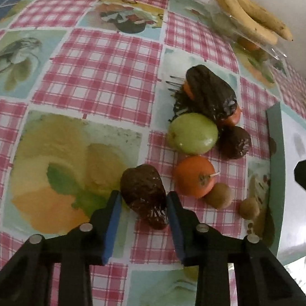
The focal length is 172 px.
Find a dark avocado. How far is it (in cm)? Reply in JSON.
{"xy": [143, 199], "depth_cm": 11.2}
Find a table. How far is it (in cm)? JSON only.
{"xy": [94, 71], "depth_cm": 16.2}
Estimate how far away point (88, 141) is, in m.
0.143
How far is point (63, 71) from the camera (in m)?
0.154
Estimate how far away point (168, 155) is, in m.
0.157
